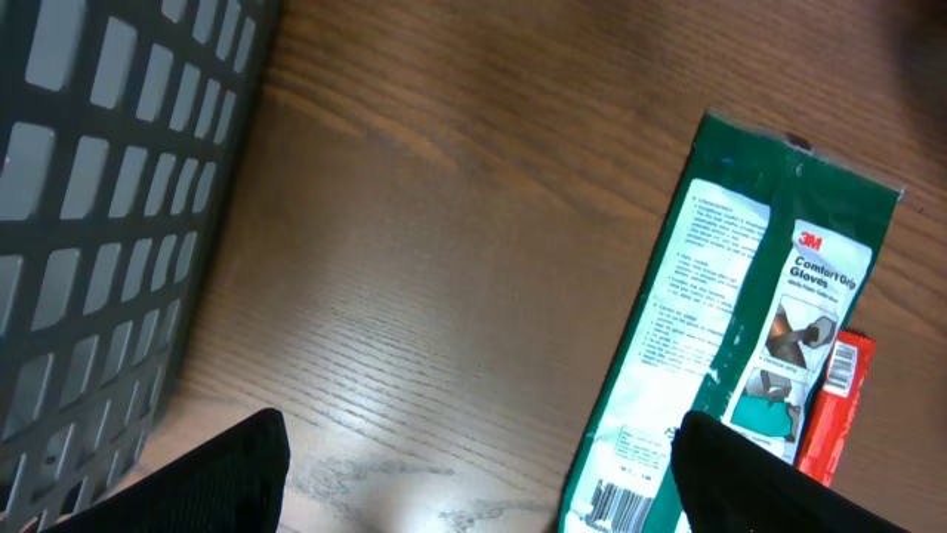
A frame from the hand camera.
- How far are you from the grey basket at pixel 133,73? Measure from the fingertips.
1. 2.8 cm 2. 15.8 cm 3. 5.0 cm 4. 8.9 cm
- 2
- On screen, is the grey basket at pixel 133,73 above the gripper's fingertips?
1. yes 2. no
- 1
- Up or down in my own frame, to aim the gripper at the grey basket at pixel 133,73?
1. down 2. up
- 2
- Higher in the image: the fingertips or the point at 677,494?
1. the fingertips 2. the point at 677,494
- 1
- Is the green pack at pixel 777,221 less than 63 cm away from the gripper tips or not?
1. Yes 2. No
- 1
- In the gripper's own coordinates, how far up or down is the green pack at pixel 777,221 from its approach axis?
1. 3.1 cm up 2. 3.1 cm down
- 2
